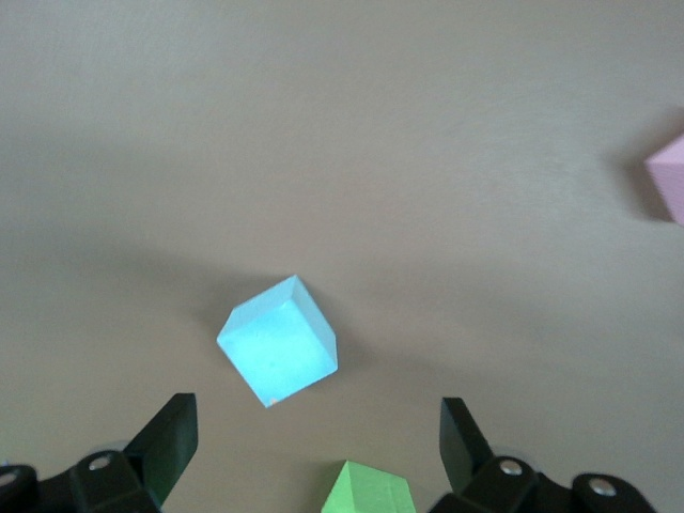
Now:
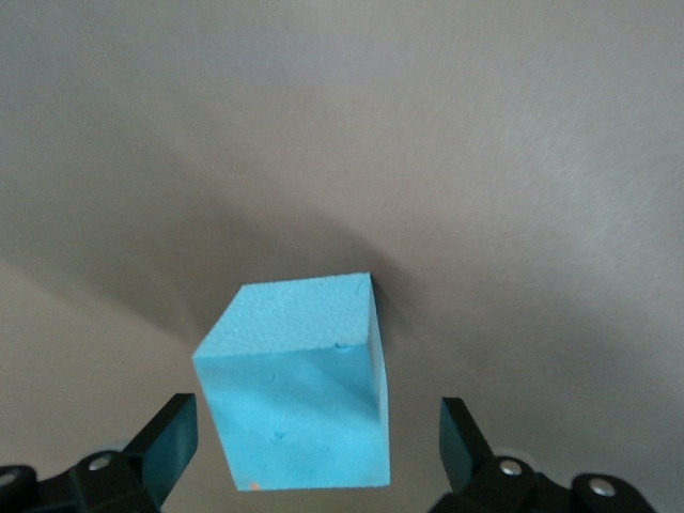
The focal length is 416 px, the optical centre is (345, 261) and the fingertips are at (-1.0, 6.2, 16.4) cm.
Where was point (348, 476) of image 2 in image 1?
[316, 372]
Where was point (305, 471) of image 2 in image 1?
[294, 379]
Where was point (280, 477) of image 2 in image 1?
[283, 388]
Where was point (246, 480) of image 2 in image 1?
[268, 398]
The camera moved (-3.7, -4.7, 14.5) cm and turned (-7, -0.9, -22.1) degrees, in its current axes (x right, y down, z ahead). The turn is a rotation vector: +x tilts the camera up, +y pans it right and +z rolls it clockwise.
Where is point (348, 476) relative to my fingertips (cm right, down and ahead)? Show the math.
Match in image 1: (316, 372)
Lens distortion: small
Corrected for the turn = (316, 372) rotated by (7, 0.9, 22.1) degrees = (294, 303)
Disparity in y = 303 - 476 = -173 px
Pixels from centre = 303 - 261 = 42 px
Depth = (focal length * move down - pixels from centre * move ahead) / disparity = (416 * (-4.7) - 42 * 14.5) / (-173) = (-1955.2 - 609) / (-173) = -2564.2 / (-173) = 14.8 cm
Right of the camera = (x - centre x) * depth / focal length = (348 - 345) * 14.8 / 416 = 0.1 cm
Down from the camera = (y - centre y) * depth / focal length = (476 - 261) * 14.8 / 416 = 7.6 cm
Offset = (right, down, depth) - fingertips = (0.1, 7.6, 14.8) - (-1.0, 6.2, 16.4) = (1.1, 1.4, -1.6) cm
Between the fingers? maybe
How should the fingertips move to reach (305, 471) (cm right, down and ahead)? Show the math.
Match in image 1: (294, 379)
Lens distortion: small
Corrected for the turn = (294, 379) rotated by (7, 0.9, 22.1) degrees = (272, 301)
Disparity in y = 301 - 471 = -170 px
Pixels from centre = 301 - 261 = 40 px
Depth = (focal length * move down - pixels from centre * move ahead) / disparity = (416 * (-4.7) - 40 * 14.5) / (-170) = (-1955.2 - 580) / (-170) = -2535.2 / (-170) = 14.9 cm
Right of the camera = (x - centre x) * depth / focal length = (305 - 345) * 14.9 / 416 = -1.4 cm
Down from the camera = (y - centre y) * depth / focal length = (471 - 261) * 14.9 / 416 = 7.5 cm
Offset = (right, down, depth) - fingertips = (-1.4, 7.5, 14.9) - (-1.0, 6.2, 16.4) = (-0.4, 1.3, -1.5) cm
Between the fingers? maybe
